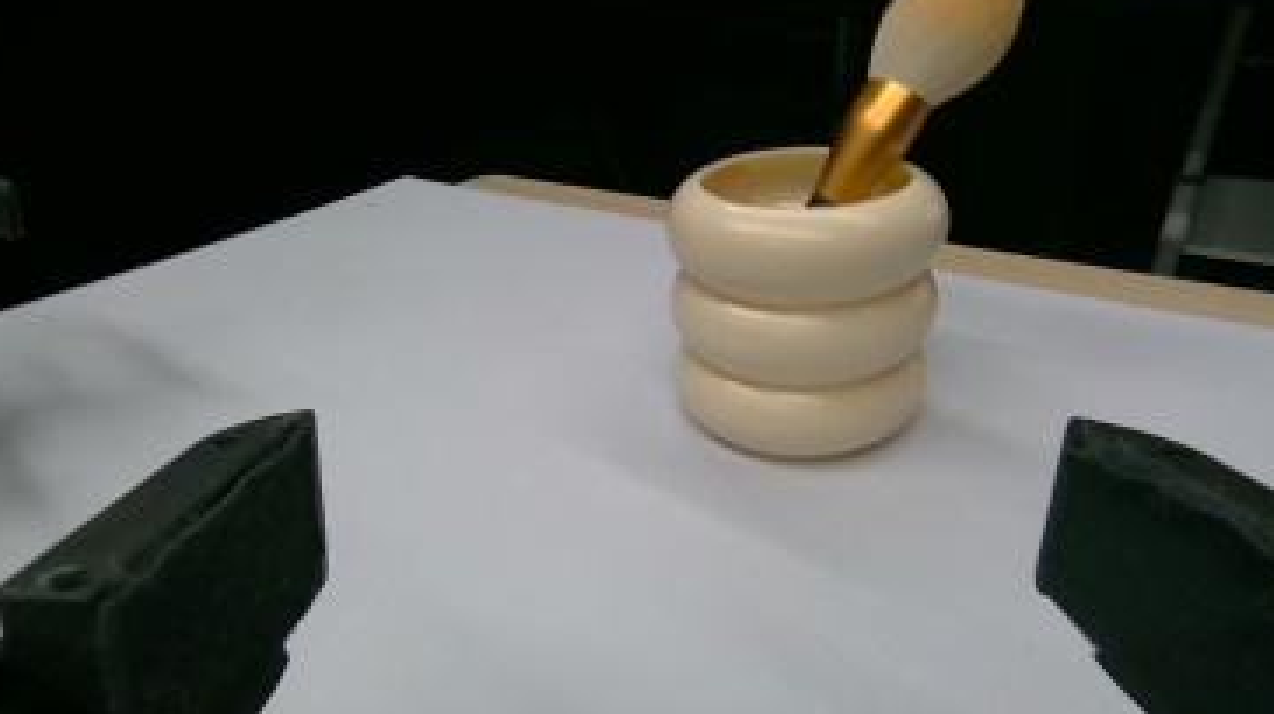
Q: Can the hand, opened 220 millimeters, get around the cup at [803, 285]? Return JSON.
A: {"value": true}
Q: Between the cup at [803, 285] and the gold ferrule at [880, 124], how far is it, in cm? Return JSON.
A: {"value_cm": 7.4}
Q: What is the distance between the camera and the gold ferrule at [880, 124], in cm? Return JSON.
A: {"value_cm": 27.6}
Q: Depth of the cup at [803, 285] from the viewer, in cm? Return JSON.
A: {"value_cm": 25.3}
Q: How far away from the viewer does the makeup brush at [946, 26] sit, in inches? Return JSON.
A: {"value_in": 10.1}
